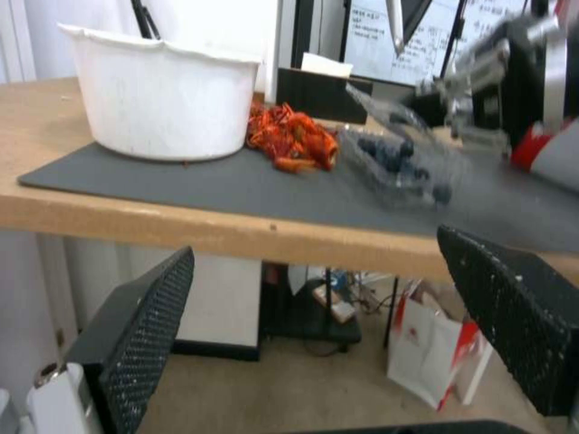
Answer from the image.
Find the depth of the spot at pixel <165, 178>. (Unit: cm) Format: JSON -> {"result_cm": 28.3}
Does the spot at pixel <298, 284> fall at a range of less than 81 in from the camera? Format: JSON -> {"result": true}
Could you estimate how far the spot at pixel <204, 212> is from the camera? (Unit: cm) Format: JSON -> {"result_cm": 24.4}
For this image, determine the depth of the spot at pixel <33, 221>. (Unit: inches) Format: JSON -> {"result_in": 8.8}
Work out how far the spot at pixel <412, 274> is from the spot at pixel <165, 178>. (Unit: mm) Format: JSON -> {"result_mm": 237}
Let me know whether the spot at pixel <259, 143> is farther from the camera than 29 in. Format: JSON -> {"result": false}
